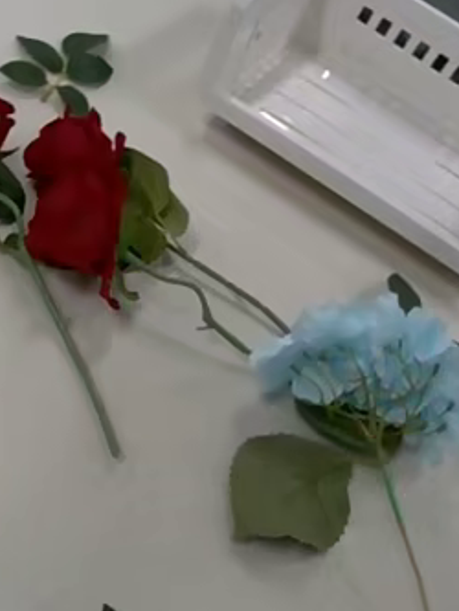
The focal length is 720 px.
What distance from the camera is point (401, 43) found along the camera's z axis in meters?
0.847

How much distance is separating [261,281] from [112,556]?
276 millimetres

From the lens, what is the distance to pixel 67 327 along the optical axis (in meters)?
0.493

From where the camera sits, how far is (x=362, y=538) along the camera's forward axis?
0.479m

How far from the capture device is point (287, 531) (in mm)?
449

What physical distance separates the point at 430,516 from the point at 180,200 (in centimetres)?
32.6

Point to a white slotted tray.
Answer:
(408, 127)

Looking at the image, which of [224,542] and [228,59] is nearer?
[224,542]

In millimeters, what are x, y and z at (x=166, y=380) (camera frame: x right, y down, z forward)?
(-44, 53, 498)

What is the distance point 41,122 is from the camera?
622 millimetres

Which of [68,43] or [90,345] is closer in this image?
[90,345]

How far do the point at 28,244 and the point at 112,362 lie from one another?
0.328ft

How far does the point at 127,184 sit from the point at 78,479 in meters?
0.224

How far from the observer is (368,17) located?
0.847 meters

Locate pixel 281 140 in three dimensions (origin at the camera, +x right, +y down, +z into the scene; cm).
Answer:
(4.7, -15.3, 68.7)

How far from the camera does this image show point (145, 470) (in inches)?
17.57

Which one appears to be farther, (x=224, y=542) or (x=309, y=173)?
(x=309, y=173)

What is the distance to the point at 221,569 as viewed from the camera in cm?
42.4
